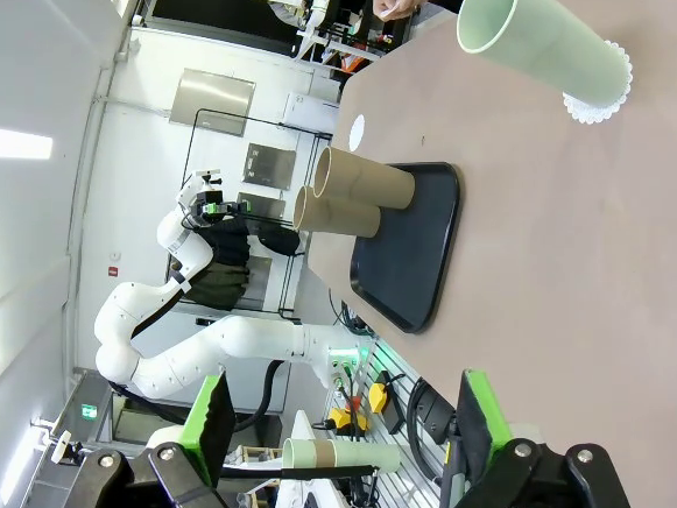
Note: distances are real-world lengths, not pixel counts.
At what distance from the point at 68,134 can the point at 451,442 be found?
3.87 m

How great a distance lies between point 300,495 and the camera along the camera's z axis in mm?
1239

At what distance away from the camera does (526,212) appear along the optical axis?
1.463 ft

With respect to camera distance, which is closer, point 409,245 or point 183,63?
point 409,245

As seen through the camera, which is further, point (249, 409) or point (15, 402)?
point (249, 409)

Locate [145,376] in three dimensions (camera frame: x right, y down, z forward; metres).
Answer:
(-0.489, 0.308, 0.961)

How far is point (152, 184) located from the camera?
4144mm

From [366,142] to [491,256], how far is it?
1.836 ft

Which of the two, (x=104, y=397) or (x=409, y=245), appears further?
(x=104, y=397)

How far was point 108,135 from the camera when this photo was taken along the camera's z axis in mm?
3949

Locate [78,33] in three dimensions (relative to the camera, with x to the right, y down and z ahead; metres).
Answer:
(-2.087, -1.796, 2.626)

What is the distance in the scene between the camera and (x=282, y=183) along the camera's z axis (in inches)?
175.47

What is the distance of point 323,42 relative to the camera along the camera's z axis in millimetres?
3011

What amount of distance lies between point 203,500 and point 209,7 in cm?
509.2

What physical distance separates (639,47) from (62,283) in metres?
4.49

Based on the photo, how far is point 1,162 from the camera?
204.2 cm

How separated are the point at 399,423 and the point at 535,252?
60.4 centimetres

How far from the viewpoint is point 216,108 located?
13.715 ft

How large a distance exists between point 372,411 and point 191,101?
4.03 metres

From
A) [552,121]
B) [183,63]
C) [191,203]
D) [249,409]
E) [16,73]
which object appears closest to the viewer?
[552,121]

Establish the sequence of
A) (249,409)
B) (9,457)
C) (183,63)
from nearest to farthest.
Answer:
1. (9,457)
2. (183,63)
3. (249,409)

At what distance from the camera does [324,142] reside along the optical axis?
178.07 inches

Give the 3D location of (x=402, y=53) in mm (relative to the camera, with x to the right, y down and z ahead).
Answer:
(140, -439, 847)
